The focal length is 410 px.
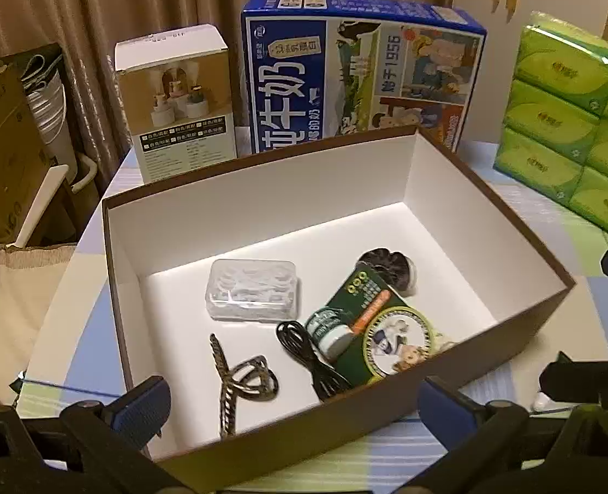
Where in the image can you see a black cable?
(311,367)

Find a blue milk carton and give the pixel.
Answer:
[357,77]

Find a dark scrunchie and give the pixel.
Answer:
(386, 271)

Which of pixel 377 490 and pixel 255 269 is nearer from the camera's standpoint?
pixel 377 490

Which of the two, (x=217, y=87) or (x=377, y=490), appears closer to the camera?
(x=377, y=490)

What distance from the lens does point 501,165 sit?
1.828ft

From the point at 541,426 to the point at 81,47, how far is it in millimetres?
1577

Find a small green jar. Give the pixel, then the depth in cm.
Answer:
[329,325], 33.7 cm

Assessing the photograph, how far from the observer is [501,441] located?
7.4cm

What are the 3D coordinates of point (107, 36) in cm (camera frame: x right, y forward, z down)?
(-68.7, 118.9, -76.6)

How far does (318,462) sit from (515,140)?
49.4 centimetres

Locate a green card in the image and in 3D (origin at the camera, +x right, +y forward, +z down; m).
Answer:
(380, 318), at (0.065, 0.338, 0.060)

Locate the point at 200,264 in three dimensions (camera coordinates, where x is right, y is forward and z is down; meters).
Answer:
(-0.113, 0.433, 0.018)

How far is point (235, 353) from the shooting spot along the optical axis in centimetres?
36.2

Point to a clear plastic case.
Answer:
(254, 289)

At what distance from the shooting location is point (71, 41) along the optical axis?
3.754 feet

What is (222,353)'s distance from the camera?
357 millimetres

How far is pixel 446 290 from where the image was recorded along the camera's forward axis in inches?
16.34

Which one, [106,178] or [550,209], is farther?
[106,178]

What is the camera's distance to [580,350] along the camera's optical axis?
36.0cm

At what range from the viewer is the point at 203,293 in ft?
1.33

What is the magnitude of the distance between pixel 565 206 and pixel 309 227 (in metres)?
0.39

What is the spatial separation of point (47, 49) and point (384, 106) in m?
1.32
